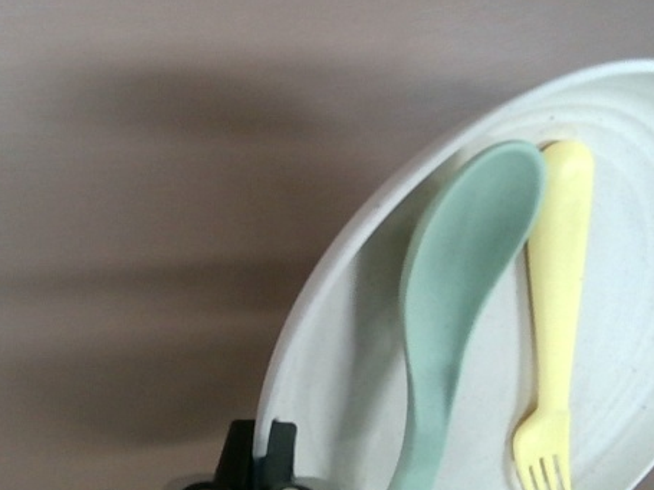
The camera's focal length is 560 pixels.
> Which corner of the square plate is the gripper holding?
None; the plate has a curved edge.
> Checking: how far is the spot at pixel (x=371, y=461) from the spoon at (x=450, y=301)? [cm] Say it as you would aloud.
Six centimetres
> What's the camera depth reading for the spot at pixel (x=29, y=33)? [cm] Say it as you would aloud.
Twenty-three centimetres
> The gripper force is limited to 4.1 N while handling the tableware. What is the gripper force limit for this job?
The gripper force limit is 4.1 N.
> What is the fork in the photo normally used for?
It is used for picking up and eating food.
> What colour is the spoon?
Pale green.
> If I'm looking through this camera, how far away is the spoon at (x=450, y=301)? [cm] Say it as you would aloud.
Seventeen centimetres
